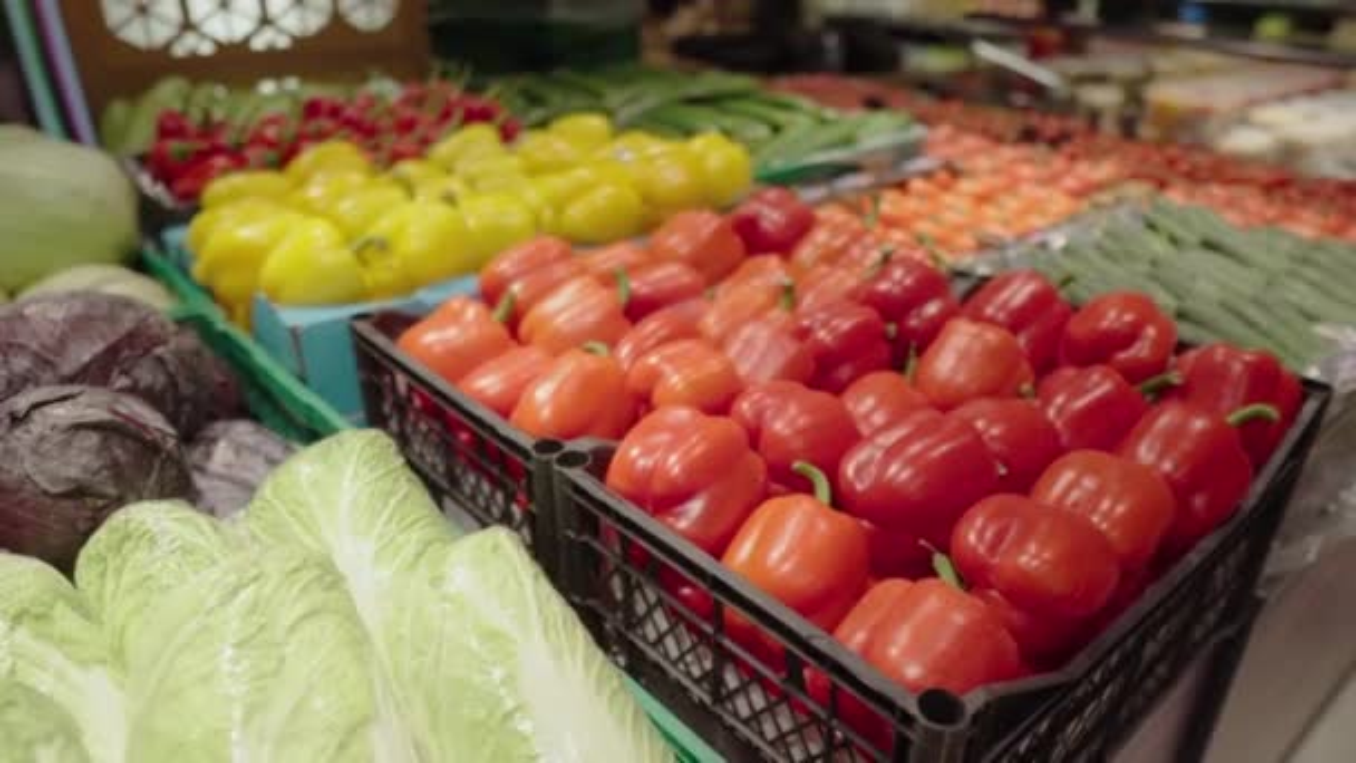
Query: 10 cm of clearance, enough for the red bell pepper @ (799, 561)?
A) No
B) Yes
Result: B
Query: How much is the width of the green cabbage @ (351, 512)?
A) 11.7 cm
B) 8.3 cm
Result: A
